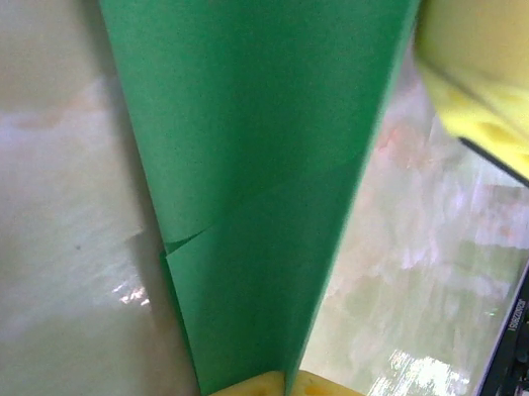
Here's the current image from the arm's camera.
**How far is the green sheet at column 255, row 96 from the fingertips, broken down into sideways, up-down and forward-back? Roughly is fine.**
left by 0.00 metres, up by 0.06 metres, back by 0.01 metres

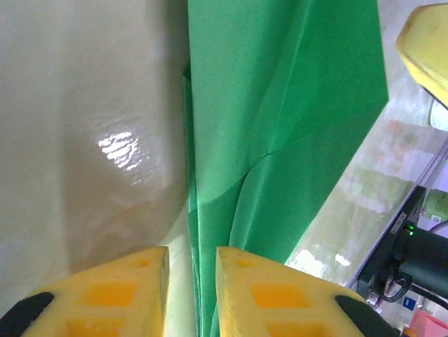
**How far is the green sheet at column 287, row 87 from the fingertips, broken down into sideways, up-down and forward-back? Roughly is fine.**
right by 0.04 metres, up by 0.03 metres, forward by 0.05 metres

